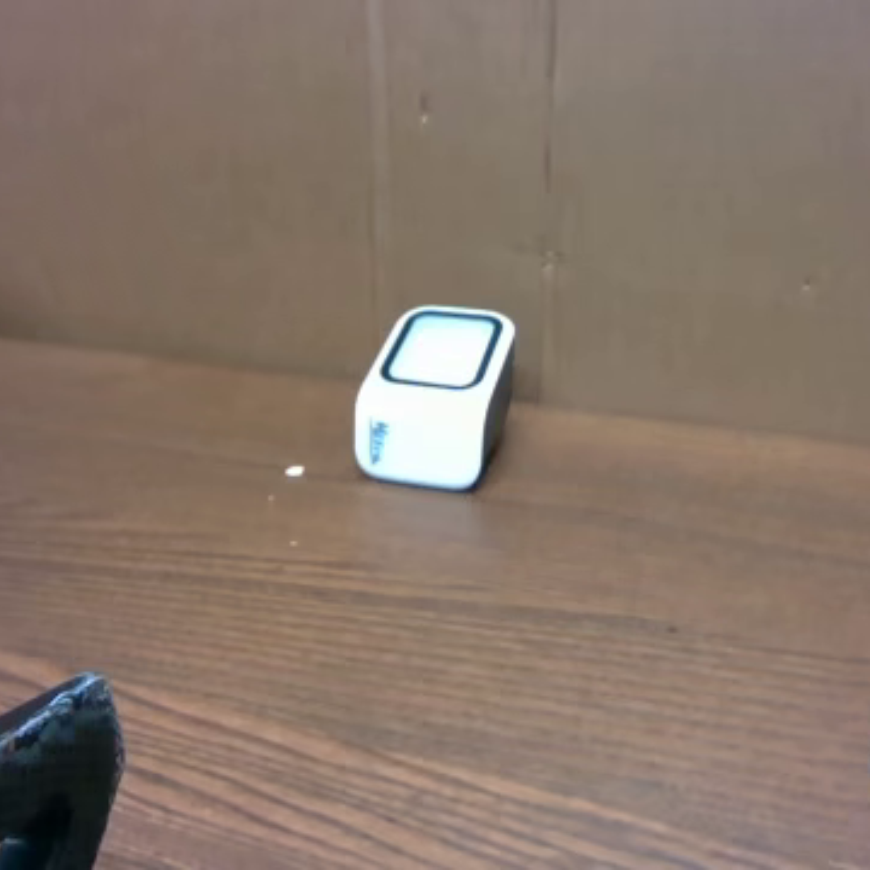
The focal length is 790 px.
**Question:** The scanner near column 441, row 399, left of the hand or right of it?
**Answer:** left

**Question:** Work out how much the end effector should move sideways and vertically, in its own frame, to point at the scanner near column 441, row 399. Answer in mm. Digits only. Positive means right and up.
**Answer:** -37, -120

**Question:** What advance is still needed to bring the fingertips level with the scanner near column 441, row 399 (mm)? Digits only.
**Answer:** 398

